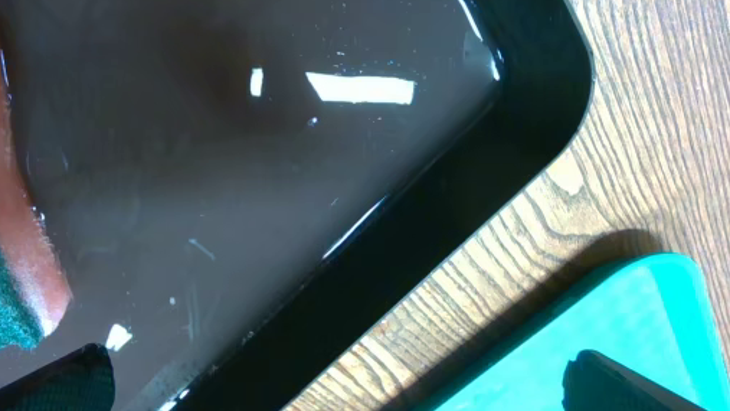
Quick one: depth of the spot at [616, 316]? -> 276 millimetres.
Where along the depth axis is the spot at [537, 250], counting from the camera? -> 235 millimetres.
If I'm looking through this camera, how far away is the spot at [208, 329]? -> 181 millimetres.
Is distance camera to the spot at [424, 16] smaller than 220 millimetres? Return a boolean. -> True
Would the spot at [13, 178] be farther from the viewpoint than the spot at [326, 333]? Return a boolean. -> False
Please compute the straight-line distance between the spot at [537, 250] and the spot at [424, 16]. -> 132 millimetres.
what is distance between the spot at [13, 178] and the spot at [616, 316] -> 295 millimetres.
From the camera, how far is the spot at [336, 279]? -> 180 millimetres.
